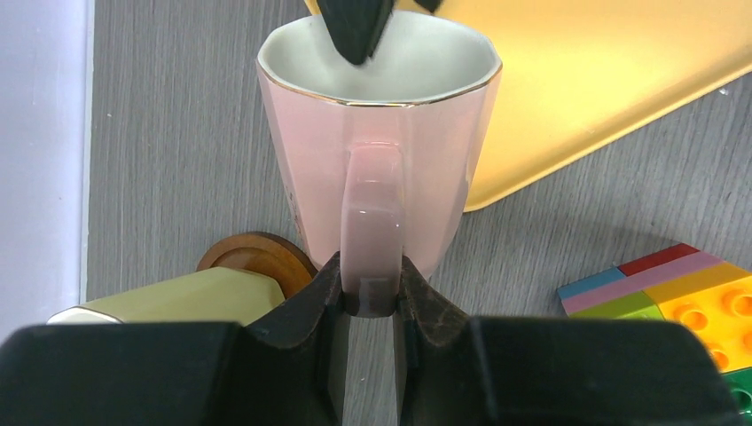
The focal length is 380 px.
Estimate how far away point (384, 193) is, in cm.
9.4
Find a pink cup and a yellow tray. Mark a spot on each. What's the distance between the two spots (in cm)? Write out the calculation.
Pink cup: at (379, 123), depth: about 10.6 cm
Yellow tray: at (612, 61), depth: about 18.7 cm
Gap across the image: about 12.6 cm
Depth gap = 18.7 - 10.6 = 8.1 cm
Distance = sqrt(gap across the image^2 + depth gap^2) = sqrt(12.6^2 + 8.1^2) = 15.0 cm
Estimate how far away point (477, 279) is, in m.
0.223
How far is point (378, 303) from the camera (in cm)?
10.5
